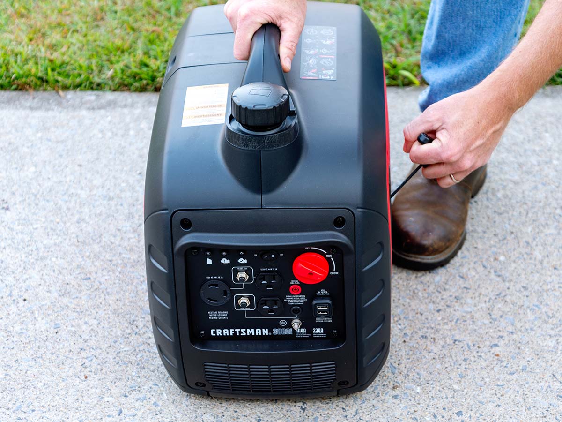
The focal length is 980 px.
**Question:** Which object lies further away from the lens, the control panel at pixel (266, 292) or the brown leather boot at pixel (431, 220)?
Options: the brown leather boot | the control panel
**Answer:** the brown leather boot

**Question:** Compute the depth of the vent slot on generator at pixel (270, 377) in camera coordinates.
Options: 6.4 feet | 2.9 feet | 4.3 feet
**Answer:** 4.3 feet

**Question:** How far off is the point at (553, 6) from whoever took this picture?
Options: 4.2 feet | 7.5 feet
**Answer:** 4.2 feet

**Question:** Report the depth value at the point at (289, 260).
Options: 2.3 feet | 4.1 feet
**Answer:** 4.1 feet

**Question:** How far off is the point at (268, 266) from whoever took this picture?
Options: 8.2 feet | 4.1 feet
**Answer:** 4.1 feet

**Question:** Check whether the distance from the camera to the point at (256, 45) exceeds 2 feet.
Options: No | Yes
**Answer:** Yes

